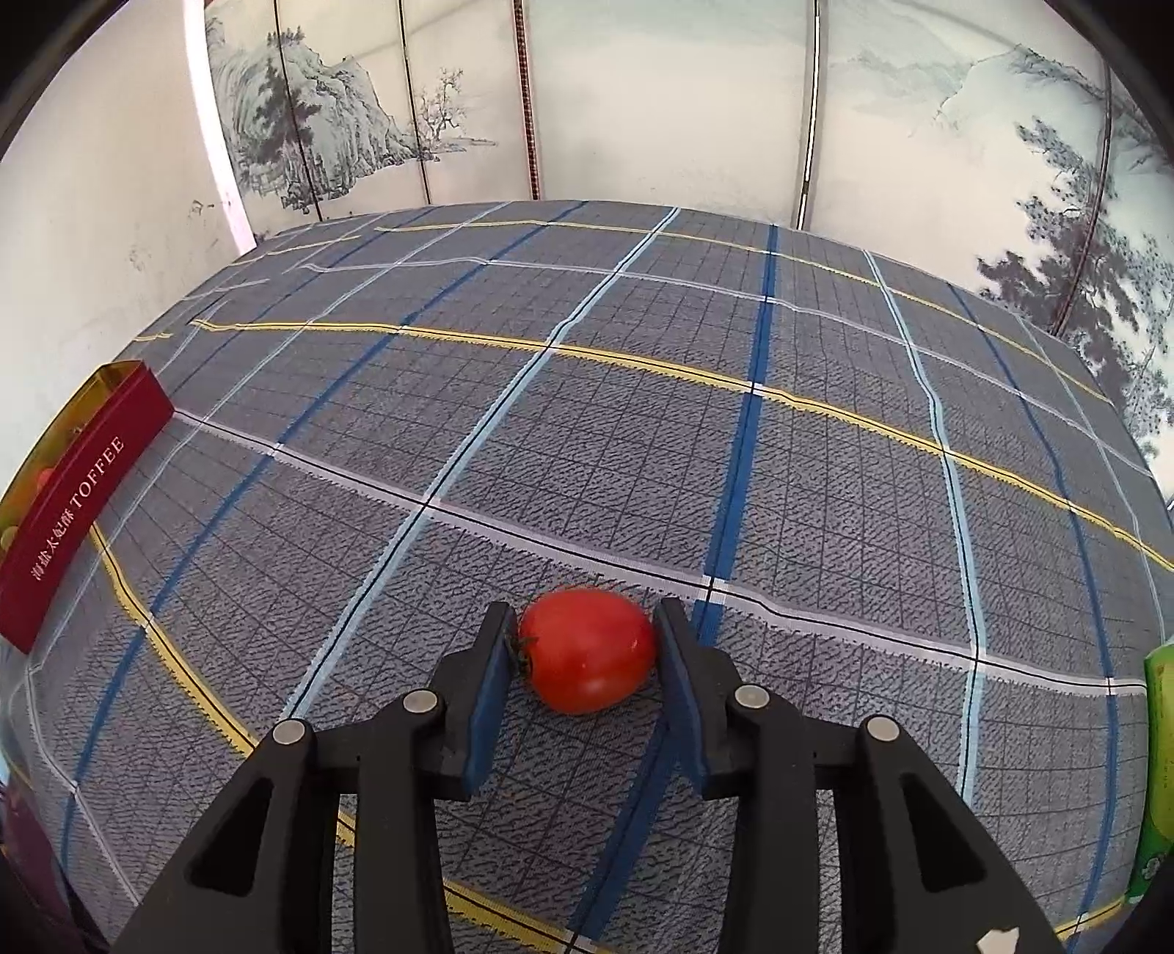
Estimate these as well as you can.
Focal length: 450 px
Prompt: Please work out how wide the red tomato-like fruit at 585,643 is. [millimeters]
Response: Close to 33 millimeters.

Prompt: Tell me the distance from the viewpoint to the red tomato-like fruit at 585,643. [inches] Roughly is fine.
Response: I'd say 4 inches.

